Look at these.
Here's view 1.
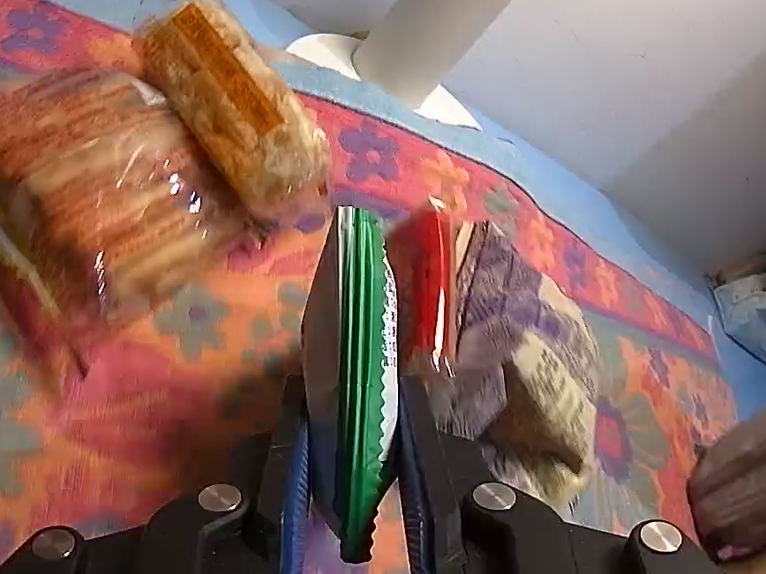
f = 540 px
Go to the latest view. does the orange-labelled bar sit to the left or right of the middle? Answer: Left.
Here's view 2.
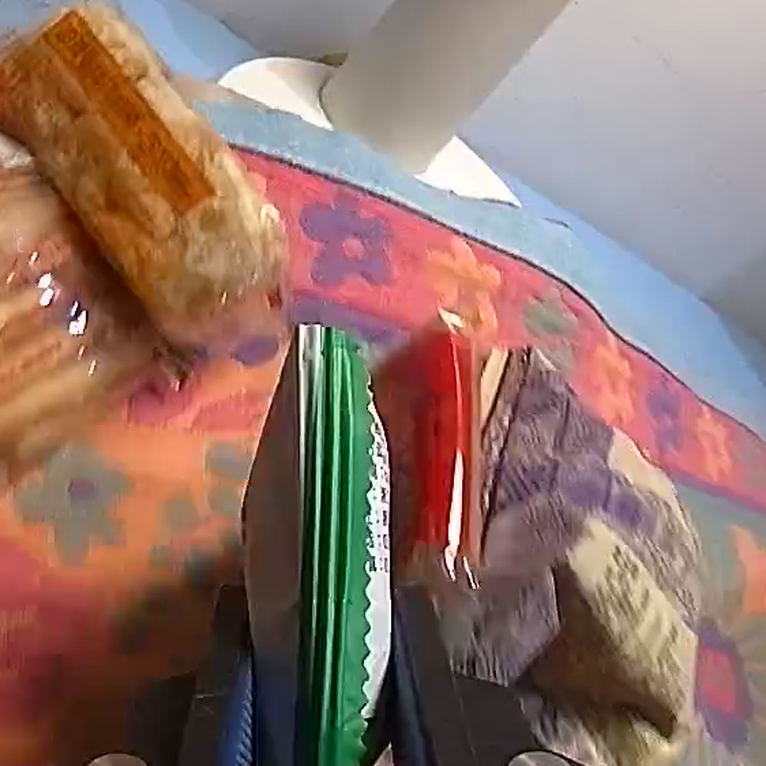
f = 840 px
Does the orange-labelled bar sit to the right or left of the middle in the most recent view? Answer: Left.
